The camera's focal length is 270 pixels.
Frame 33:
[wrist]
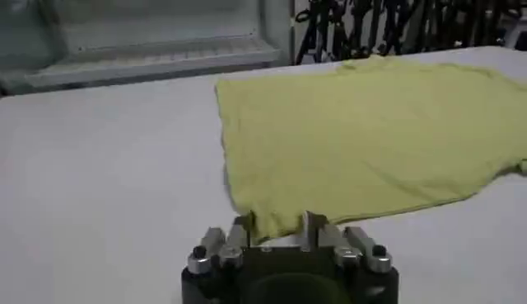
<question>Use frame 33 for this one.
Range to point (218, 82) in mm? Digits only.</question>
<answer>543</answer>
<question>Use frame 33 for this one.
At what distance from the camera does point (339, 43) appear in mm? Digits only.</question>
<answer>1115</answer>
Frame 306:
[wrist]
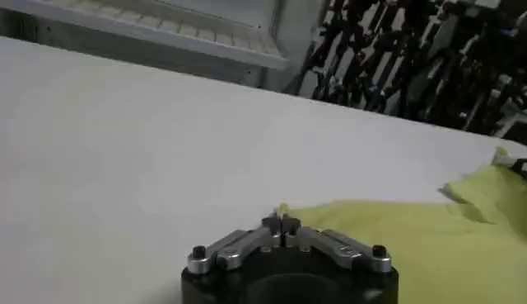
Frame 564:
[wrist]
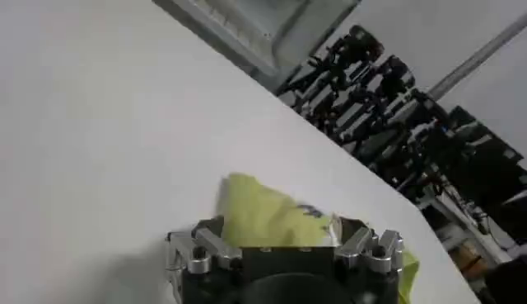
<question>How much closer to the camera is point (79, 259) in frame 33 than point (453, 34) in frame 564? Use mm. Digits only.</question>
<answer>1371</answer>
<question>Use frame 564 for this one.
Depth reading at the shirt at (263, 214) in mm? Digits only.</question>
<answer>277</answer>
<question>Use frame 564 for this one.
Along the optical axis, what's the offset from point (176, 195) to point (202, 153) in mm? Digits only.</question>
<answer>60</answer>
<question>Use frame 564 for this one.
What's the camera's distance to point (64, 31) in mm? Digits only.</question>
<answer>265</answer>
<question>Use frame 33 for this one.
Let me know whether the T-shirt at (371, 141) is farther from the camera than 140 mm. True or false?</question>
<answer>true</answer>
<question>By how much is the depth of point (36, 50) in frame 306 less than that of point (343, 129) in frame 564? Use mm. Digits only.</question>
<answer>1027</answer>
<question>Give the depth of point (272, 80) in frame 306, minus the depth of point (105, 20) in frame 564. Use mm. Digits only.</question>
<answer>925</answer>
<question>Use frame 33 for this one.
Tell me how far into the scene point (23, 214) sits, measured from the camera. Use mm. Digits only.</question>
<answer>252</answer>
